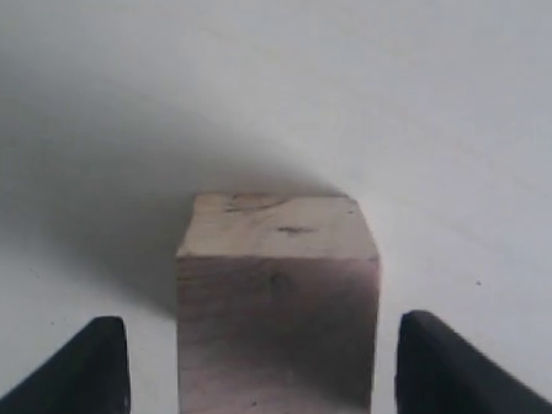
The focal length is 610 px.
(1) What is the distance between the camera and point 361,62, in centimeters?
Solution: It's roughly 14 centimeters from the lens.
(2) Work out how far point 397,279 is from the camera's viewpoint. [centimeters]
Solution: 16 centimeters or so.
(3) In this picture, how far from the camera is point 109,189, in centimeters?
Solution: Looks like 15 centimeters.
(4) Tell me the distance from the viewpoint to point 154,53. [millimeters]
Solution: It's about 141 millimeters away.
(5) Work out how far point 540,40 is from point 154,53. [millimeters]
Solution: About 89 millimeters.
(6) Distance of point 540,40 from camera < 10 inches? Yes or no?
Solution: Yes.
